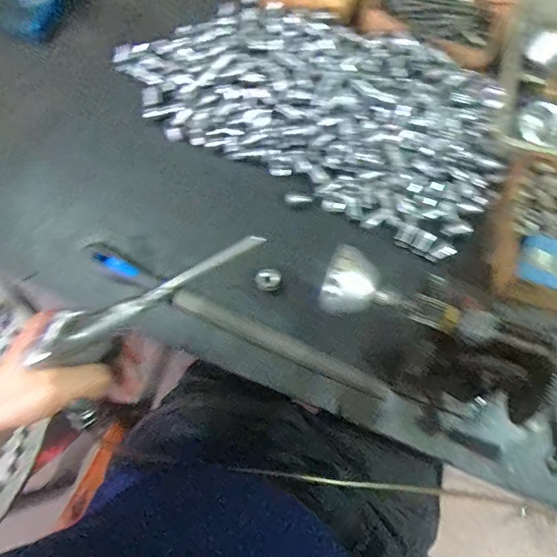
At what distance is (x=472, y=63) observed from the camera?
0.548 m

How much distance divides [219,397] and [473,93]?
494 millimetres

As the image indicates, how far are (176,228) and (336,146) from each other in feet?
0.839

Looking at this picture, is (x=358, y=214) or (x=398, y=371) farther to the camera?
(x=358, y=214)

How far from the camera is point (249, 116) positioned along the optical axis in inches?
20.35

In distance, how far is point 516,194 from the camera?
48.6 cm

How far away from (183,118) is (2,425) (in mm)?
387

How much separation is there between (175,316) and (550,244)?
1.374ft

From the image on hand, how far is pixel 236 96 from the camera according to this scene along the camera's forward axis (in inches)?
20.74

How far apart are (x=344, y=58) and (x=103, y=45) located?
507 mm

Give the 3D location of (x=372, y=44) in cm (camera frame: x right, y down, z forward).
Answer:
(11.4, -28.6, 53.7)

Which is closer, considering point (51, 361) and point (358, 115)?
point (51, 361)

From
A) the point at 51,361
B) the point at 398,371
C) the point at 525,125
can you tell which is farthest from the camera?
the point at 525,125

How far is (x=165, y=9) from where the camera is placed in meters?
0.897

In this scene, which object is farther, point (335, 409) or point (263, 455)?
point (263, 455)

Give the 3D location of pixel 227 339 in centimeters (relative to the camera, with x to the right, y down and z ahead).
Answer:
(-5.6, 6.8, 48.9)

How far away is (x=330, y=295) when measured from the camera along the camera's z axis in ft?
1.018

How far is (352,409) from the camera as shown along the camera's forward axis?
45.8 cm

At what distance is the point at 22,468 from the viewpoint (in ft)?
1.608

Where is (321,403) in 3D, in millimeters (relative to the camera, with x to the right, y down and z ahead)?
(46, 134, 469)

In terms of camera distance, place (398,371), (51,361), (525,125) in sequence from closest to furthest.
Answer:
(51,361)
(398,371)
(525,125)

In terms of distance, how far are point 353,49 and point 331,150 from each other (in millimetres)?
130

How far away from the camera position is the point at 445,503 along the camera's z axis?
100.7 centimetres
